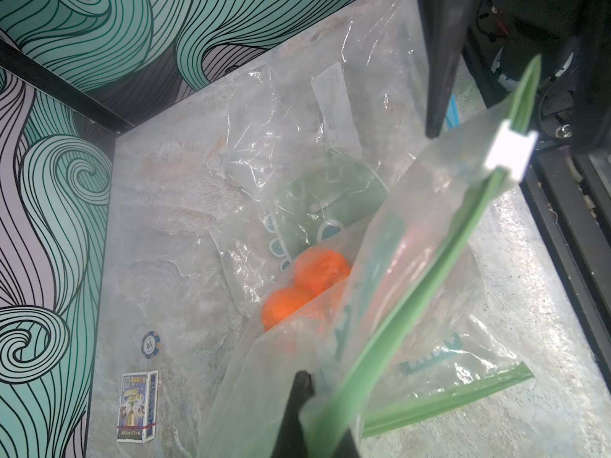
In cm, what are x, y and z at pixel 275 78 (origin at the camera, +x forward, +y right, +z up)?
(46.4, -5.3, 25.2)

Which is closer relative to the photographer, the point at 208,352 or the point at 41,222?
the point at 208,352

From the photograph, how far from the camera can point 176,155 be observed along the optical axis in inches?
20.82

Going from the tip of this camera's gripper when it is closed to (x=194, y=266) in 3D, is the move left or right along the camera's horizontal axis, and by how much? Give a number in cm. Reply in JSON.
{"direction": "left", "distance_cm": 18.8}

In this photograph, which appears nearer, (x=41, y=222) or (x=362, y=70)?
(x=362, y=70)

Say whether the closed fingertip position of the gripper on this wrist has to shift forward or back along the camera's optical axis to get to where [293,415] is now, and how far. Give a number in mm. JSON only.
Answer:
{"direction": "back", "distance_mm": 26}

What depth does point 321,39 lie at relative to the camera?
1.455ft

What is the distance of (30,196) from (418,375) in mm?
681

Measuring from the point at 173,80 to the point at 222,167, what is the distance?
0.26m

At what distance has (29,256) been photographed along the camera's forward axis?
0.46 metres

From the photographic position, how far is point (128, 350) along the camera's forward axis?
456mm

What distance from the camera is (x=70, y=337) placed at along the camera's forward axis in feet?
1.54

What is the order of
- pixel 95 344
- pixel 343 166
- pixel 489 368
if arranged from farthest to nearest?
pixel 95 344 → pixel 343 166 → pixel 489 368

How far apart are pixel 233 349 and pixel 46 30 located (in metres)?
0.60

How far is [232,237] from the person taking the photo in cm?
41.8

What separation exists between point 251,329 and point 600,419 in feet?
1.20

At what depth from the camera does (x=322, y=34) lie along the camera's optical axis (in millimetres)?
446

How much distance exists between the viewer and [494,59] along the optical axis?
0.31 m

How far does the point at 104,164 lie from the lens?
1.995 ft

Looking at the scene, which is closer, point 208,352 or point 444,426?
point 444,426

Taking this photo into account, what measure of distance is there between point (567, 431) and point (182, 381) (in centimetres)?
45.7

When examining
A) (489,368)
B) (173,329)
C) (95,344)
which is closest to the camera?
(489,368)

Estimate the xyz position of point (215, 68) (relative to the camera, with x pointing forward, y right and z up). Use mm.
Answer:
(554, -191, 319)

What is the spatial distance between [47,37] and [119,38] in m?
0.12

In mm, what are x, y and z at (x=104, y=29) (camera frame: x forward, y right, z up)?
(472, -359, 334)

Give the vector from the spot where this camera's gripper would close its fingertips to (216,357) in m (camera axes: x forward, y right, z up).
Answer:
(0.285, -0.133, -0.126)

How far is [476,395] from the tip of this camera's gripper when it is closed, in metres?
0.25
